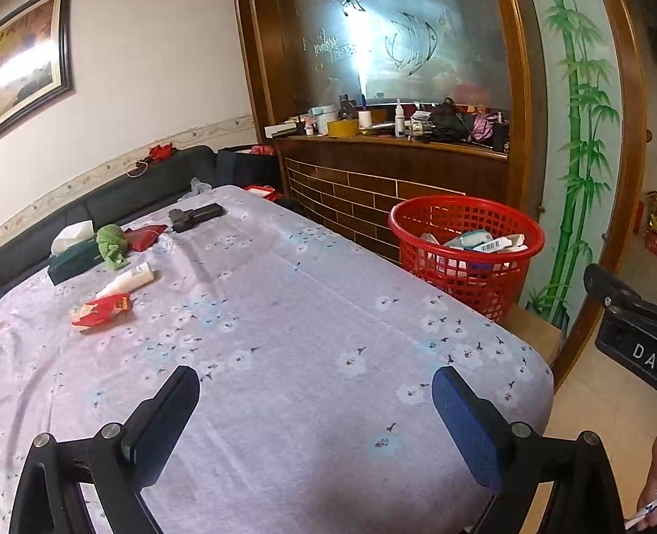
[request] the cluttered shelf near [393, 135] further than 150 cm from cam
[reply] No
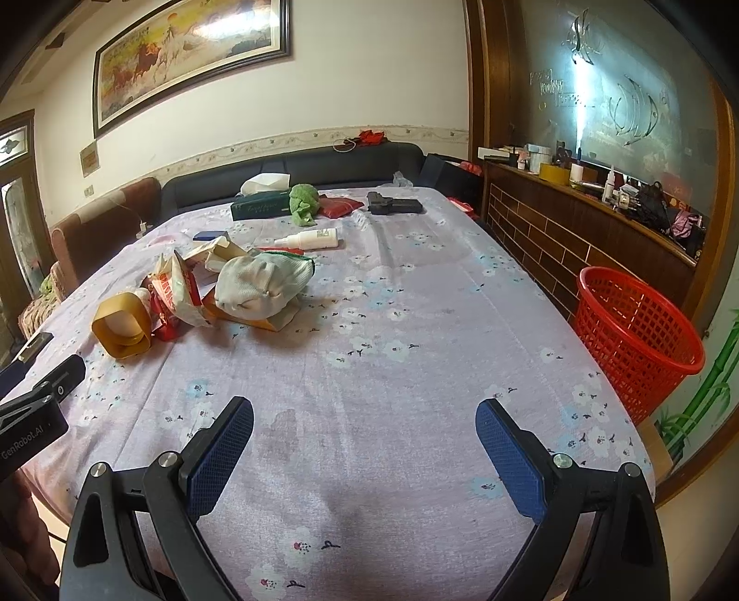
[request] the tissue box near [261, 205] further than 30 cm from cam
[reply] Yes
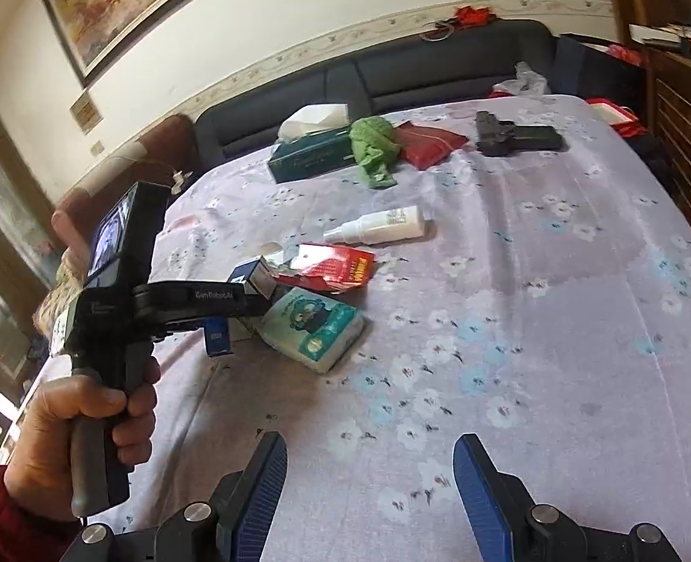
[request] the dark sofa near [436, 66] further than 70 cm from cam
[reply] Yes
